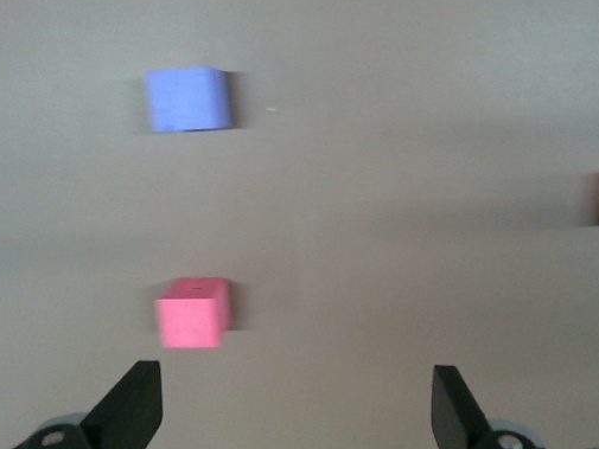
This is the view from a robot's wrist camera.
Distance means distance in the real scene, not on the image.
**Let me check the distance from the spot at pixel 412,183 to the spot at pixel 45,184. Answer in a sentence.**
A string stretched from the spot at pixel 412,183 to the spot at pixel 45,184 would measure 16.5 inches.

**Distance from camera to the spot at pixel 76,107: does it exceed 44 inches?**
no

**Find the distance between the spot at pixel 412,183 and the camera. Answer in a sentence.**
In camera coordinates, the spot at pixel 412,183 has a depth of 20.2 inches.

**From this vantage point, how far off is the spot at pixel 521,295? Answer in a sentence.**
The z-distance from the camera to the spot at pixel 521,295 is 21.2 inches.

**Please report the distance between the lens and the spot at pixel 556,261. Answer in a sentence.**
The camera sees the spot at pixel 556,261 at a depth of 20.7 inches.

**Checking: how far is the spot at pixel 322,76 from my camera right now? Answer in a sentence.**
In this image, the depth of the spot at pixel 322,76 is roughly 19.3 inches.

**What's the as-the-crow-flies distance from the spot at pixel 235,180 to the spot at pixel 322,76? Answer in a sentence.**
The real-world distance between the spot at pixel 235,180 and the spot at pixel 322,76 is approximately 5.9 inches.

